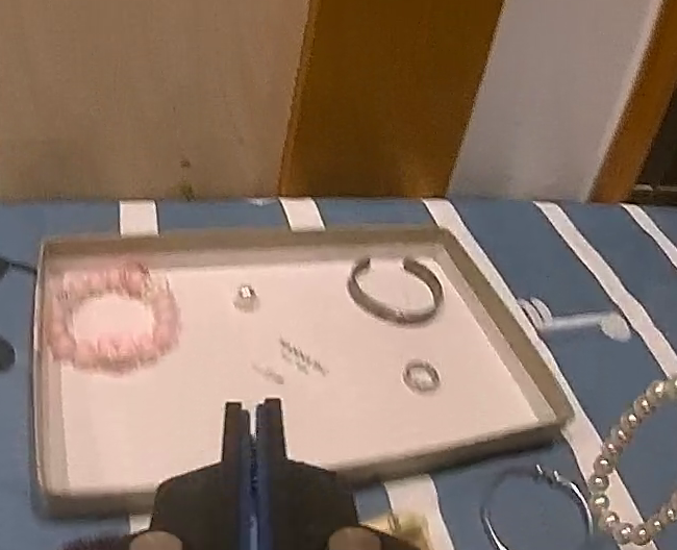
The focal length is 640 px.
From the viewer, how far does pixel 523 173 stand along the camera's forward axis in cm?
64.3

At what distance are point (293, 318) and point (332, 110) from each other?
0.193m

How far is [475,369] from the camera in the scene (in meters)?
0.418

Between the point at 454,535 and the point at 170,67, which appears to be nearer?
the point at 454,535

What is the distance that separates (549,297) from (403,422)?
0.661ft

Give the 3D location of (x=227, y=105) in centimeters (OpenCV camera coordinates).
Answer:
(-8.9, -13.9, 50.4)

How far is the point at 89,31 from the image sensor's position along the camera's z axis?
16.77 inches

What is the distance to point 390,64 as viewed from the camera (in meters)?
0.503

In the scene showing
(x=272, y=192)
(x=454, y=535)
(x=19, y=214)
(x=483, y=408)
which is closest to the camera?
(x=454, y=535)

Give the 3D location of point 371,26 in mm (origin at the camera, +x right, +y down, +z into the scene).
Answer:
(29, -194, 476)

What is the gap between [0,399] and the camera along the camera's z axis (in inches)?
12.34

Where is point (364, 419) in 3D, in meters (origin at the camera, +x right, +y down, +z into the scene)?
(0.016, 0.083, 0.365)

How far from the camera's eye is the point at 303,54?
0.489 m

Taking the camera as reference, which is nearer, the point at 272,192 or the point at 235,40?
the point at 235,40

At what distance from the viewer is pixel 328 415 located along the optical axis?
36.1cm

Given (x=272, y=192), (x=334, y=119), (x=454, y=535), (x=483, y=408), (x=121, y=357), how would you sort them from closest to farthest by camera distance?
1. (x=454, y=535)
2. (x=121, y=357)
3. (x=483, y=408)
4. (x=334, y=119)
5. (x=272, y=192)

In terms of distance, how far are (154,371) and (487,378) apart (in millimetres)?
214

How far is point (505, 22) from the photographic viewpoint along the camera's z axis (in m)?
0.519

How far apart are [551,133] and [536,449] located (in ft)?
1.193

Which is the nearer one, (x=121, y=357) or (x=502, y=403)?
(x=121, y=357)

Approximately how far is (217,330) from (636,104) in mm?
508

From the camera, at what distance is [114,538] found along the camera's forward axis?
26.7 centimetres

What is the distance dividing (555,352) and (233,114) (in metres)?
0.316
